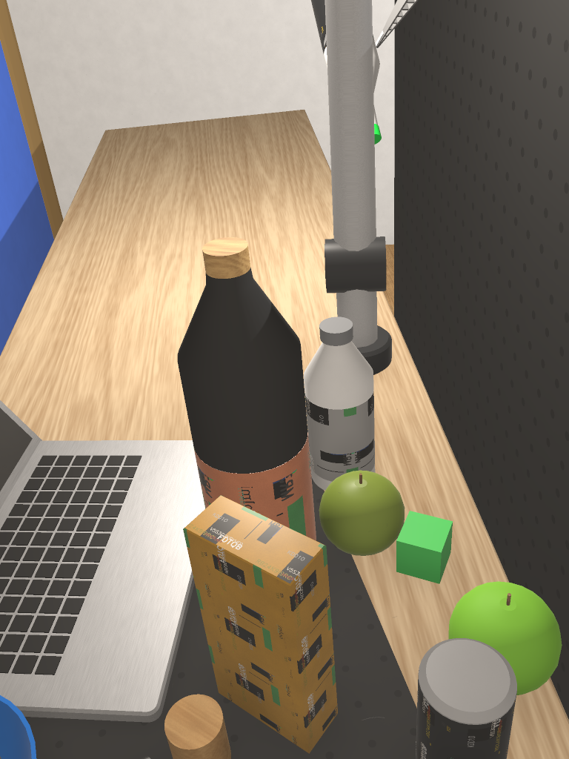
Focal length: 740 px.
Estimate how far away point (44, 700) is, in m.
0.549
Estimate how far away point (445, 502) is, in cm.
71.0
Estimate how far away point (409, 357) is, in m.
0.930
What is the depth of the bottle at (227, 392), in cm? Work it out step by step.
True span ≈ 8.5 cm
Opposite edges: (183, 396), (304, 386)
Span in pixels = √((304 − 183)² + (396 − 386)²) = 121 px
Distance = focal length × true span / span in pixels = 740 × 8.5 / 121 = 52.0 cm
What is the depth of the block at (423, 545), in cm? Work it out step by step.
True span ≈ 5.3 cm
Opposite edges: (415, 577), (431, 517)
Span in pixels = √((431 − 415)² + (577 − 517)²) = 62 px
Distance = focal length × true span / span in pixels = 740 × 5.3 / 62 = 63.3 cm
